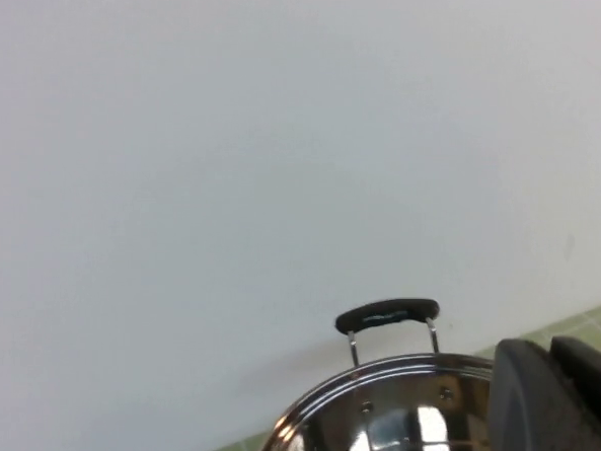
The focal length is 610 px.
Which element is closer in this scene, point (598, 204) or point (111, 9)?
point (111, 9)

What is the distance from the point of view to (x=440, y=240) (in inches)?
23.29

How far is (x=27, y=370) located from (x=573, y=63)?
539 mm

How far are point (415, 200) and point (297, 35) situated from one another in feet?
0.62

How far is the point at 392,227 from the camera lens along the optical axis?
56.5 cm

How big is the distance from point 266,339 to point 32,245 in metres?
0.22

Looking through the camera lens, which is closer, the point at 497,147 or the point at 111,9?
the point at 111,9

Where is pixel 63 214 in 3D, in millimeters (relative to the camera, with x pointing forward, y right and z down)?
(460, -177, -8)

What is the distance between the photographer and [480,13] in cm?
50.1

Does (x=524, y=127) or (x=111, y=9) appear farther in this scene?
(x=524, y=127)

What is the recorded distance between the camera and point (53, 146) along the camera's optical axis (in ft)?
1.42

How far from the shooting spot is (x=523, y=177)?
58.4cm

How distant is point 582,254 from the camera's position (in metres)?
0.66

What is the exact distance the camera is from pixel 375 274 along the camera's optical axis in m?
0.58

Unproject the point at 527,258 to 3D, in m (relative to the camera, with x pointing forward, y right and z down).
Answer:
(0.639, 0.235, 0.035)

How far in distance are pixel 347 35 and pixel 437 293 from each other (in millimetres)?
280

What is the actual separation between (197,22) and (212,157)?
0.10 metres

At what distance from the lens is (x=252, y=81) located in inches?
18.12

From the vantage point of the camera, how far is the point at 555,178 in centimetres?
59.6

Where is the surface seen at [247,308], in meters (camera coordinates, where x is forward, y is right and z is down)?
(0.553, -0.048, 0.075)

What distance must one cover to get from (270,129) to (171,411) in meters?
0.28
